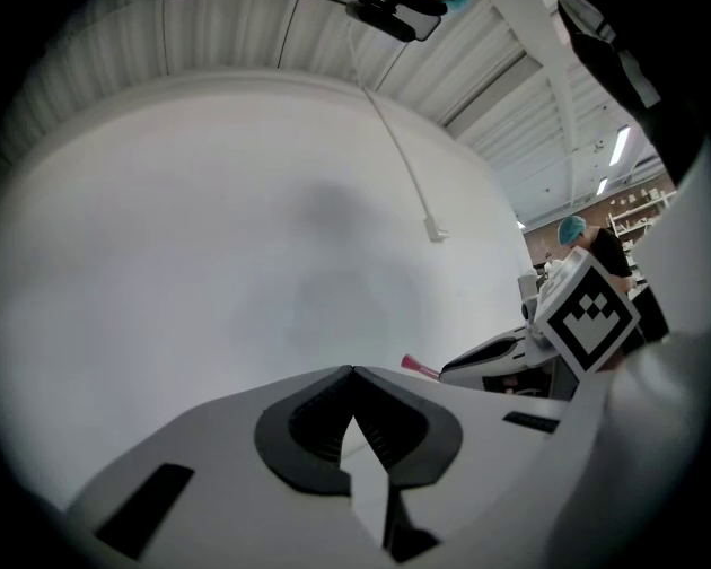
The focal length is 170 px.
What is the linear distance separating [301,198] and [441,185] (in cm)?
74.1

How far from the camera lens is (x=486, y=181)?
1289 mm

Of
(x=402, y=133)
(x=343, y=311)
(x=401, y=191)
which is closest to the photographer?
(x=343, y=311)

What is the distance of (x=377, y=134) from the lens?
63.9 centimetres

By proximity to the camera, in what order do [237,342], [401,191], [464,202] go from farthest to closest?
[464,202] > [401,191] > [237,342]

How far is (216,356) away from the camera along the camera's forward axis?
0.27 metres

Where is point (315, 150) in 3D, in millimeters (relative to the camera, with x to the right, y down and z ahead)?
(-133, -445, 472)

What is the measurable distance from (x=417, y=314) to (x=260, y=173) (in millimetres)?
611

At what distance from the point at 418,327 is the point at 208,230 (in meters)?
0.61

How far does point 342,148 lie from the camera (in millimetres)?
522

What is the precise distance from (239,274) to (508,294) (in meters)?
1.36

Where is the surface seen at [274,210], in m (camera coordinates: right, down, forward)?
(-0.201, -0.185, 0.382)

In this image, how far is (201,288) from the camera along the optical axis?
11.19 inches

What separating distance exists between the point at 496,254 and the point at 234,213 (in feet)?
4.29

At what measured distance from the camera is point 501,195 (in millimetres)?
1453

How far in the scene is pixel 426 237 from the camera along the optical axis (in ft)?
1.93

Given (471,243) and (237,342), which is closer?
(237,342)

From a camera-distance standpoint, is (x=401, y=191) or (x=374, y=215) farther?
(x=401, y=191)

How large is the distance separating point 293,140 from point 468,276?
0.87 meters

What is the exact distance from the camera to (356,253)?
45.0 centimetres

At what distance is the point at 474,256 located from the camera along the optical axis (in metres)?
0.74

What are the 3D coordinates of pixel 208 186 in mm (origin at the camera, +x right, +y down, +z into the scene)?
(-377, -250, 318)

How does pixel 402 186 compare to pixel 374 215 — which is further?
pixel 402 186
